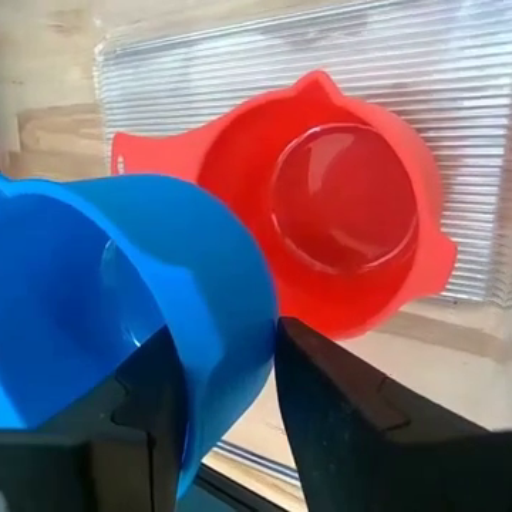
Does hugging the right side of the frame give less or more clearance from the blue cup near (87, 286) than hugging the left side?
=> More
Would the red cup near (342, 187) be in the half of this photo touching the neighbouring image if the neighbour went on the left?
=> No
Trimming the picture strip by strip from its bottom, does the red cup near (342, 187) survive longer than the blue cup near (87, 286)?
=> Yes
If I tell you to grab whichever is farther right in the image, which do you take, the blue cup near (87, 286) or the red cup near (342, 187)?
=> The red cup
